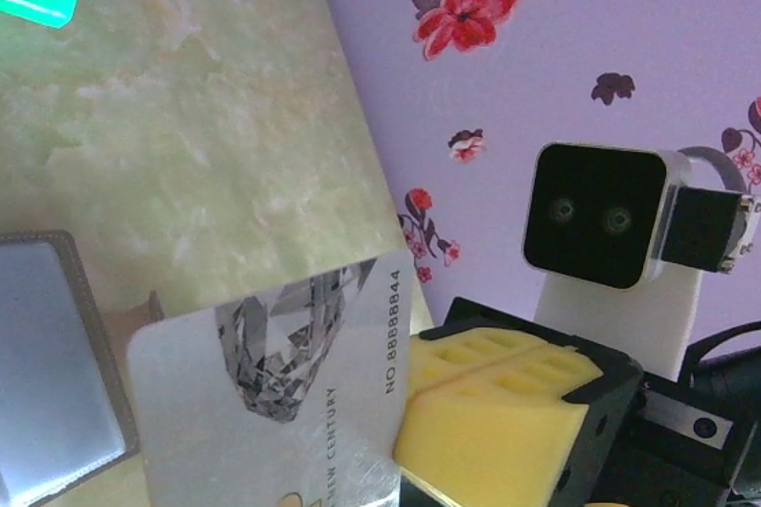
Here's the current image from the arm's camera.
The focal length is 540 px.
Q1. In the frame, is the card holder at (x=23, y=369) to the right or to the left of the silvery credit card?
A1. left

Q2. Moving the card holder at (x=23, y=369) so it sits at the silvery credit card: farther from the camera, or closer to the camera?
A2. closer

